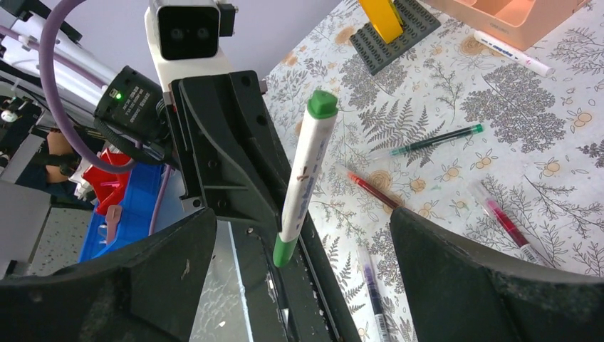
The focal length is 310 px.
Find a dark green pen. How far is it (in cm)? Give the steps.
Position in the image: (472, 130)
Edge pixels: (369, 158), (482, 128)
Size in pixels = √((482 − 369)² + (158 − 128)²) = 117 px
Real size ≈ 14.9 cm
Distance = focal length × real size ÷ size in pixels = 310 × 14.9 ÷ 117 = 39.5 cm
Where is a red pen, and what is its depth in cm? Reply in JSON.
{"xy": [340, 167], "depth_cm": 48.3}
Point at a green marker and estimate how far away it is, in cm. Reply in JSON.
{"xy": [321, 108], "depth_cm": 11.6}
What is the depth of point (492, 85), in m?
0.38
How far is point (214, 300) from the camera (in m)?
0.53
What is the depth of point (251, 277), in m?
0.49
